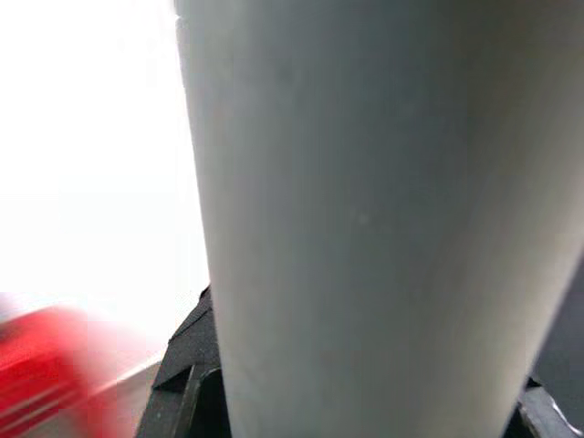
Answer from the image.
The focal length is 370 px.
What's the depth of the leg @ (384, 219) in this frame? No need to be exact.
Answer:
Approx. 4 cm.
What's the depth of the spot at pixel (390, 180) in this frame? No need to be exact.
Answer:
Approx. 4 cm.
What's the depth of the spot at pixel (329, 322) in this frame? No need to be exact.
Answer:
Approx. 5 cm.
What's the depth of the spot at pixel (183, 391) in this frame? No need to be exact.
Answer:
Approx. 6 cm.
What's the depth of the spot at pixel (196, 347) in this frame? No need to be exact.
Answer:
Approx. 7 cm.
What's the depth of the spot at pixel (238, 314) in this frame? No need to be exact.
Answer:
Approx. 5 cm.
